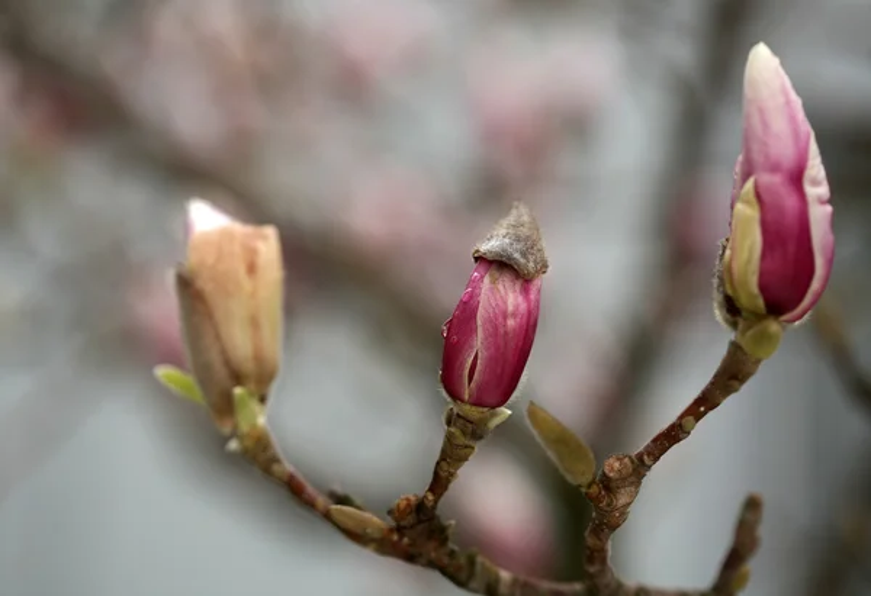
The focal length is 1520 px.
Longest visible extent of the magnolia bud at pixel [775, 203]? 5.5 cm
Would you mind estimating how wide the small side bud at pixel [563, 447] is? 0.7 cm
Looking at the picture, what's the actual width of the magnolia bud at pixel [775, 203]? 1.9 cm
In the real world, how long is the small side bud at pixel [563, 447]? 2.1 cm
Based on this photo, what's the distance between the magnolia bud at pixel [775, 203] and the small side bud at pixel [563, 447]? 6.9 cm
